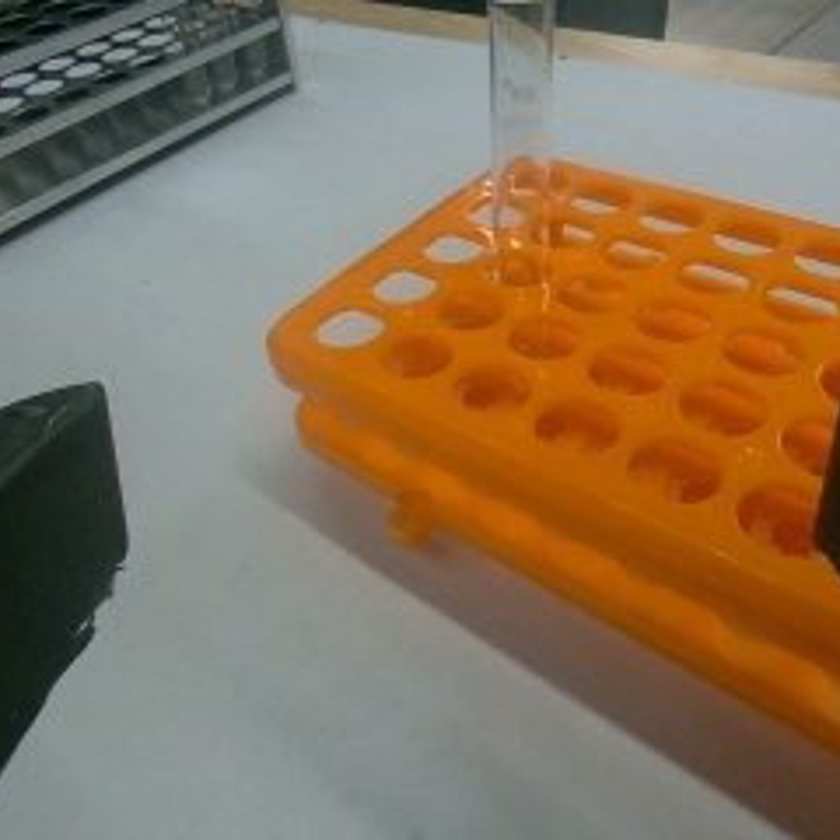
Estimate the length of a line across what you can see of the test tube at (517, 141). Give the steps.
Actual size ≈ 1.4 cm
Edges: (491, 141), (547, 141)
Size in pixels = 547 - 491 = 56 px
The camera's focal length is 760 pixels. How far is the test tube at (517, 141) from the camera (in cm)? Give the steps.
Distance = focal length · actual size / size in pixels = 760 · 1.4 / 56 = 19.0 cm
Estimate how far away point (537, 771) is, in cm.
16.1
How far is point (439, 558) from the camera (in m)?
0.202
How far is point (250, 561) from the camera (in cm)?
20.8
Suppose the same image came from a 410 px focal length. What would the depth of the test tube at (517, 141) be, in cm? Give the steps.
Distance = focal length · actual size / size in pixels = 410 · 1.4 / 56 = 10.2 cm
